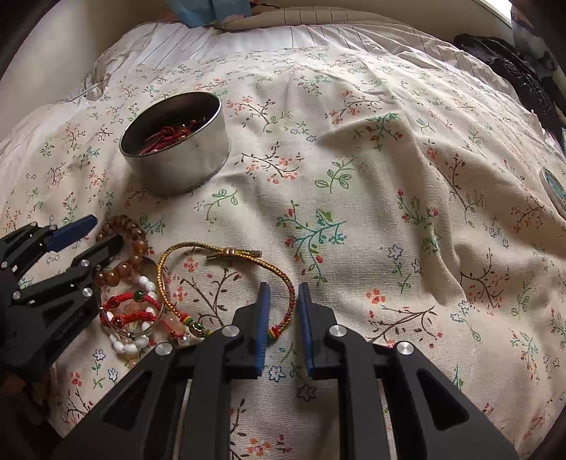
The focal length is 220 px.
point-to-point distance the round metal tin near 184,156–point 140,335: 128 mm
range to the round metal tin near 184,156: 141 mm
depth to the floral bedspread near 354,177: 154 mm
